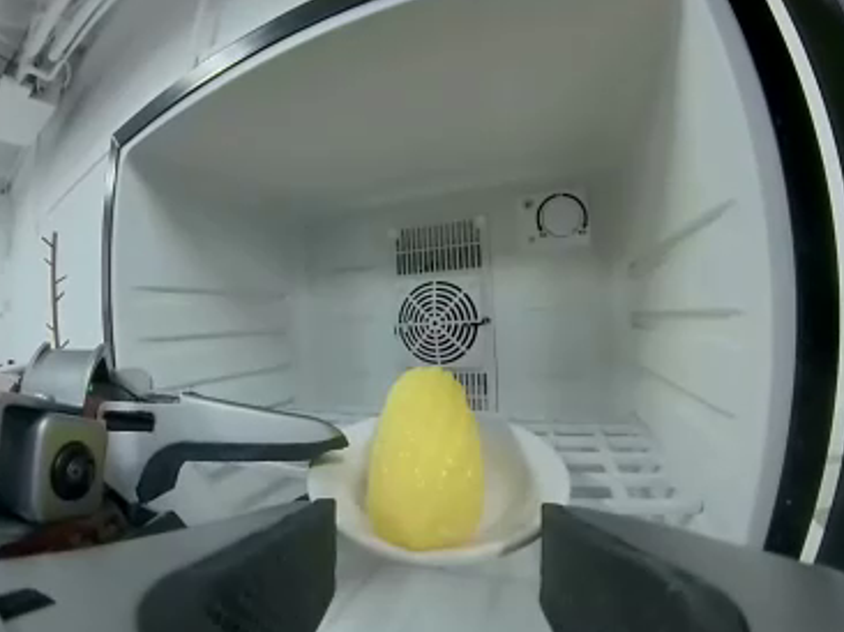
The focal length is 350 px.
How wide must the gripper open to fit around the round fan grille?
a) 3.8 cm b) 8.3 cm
b)
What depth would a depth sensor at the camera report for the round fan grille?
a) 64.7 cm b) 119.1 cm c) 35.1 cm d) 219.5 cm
c)
